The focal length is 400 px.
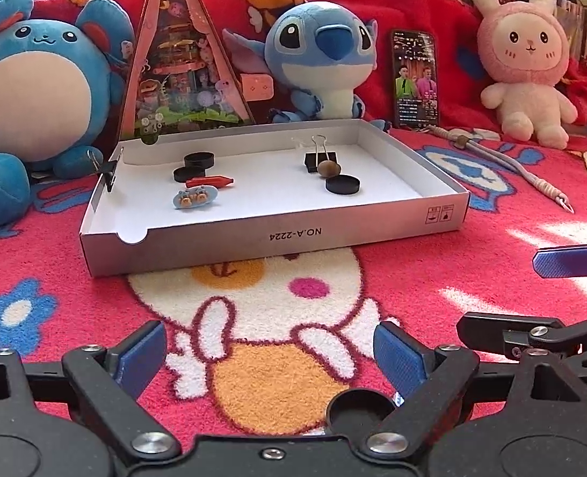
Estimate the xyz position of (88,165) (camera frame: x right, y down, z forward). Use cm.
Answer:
(-23.6, -8.4, 41.6)

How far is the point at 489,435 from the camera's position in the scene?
0.192 feet

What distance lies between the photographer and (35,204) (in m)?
0.356

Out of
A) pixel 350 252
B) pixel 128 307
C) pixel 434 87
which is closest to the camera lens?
pixel 128 307

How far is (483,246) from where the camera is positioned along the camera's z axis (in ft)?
1.001

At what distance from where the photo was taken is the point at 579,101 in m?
0.563

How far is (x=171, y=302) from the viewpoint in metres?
0.241

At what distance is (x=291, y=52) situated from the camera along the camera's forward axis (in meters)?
0.447

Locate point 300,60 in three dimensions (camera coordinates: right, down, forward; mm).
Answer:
(10, -213, 450)

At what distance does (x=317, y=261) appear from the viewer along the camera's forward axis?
0.929 ft

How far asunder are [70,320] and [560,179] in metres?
0.543

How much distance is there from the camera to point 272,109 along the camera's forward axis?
0.473m

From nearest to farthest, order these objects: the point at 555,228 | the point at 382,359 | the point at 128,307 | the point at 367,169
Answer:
the point at 382,359, the point at 128,307, the point at 555,228, the point at 367,169

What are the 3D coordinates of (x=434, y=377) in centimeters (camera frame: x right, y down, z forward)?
(3.3, 3.2, 8.4)

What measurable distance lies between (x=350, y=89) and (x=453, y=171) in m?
0.173

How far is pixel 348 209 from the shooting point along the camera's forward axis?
28.0cm

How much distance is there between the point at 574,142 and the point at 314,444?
703 mm

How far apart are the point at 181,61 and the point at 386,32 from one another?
328 mm

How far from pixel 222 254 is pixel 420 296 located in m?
0.136

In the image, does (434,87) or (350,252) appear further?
(434,87)

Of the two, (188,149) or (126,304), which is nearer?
(126,304)

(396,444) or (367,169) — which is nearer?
(396,444)

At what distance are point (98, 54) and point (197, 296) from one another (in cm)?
34.4
